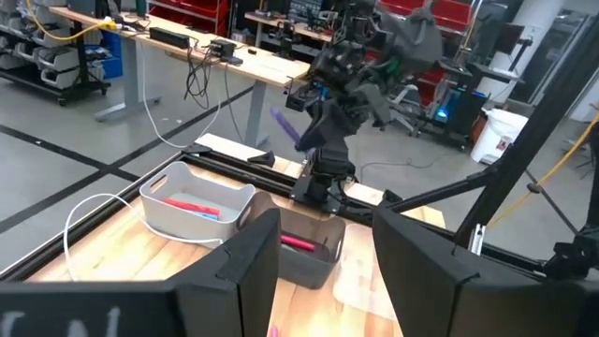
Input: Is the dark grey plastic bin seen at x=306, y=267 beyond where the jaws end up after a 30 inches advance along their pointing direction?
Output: Nope.
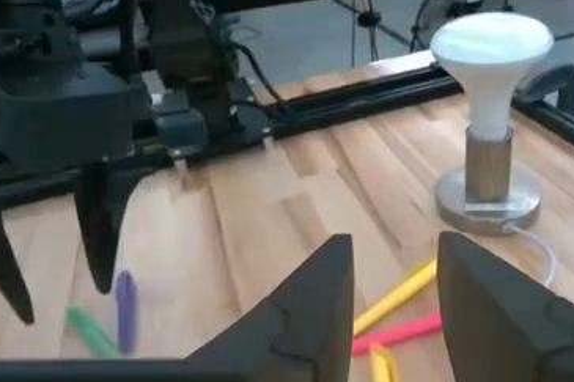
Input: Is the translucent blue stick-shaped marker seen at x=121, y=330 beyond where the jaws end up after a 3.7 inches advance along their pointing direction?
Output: Yep.
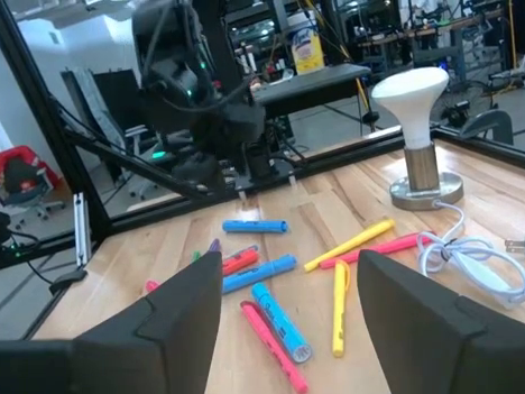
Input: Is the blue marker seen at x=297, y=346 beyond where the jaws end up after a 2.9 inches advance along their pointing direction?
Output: Yep.
